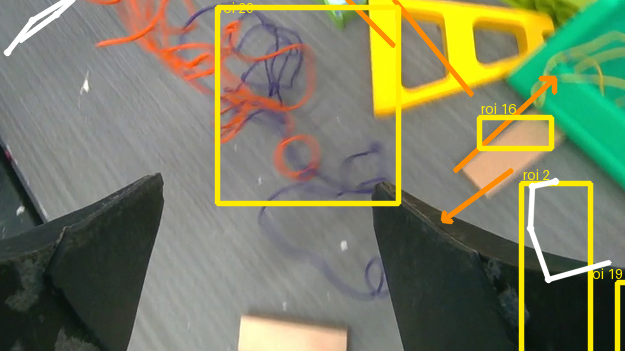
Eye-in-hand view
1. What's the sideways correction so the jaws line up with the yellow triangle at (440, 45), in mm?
right by 132 millimetres
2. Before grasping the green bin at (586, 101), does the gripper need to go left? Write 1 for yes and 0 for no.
0
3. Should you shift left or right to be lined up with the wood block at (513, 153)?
right
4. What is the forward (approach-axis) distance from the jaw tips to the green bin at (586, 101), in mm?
77 millimetres
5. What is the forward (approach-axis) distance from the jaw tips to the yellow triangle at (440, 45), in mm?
160 millimetres
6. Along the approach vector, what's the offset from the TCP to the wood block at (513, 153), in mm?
72 millimetres
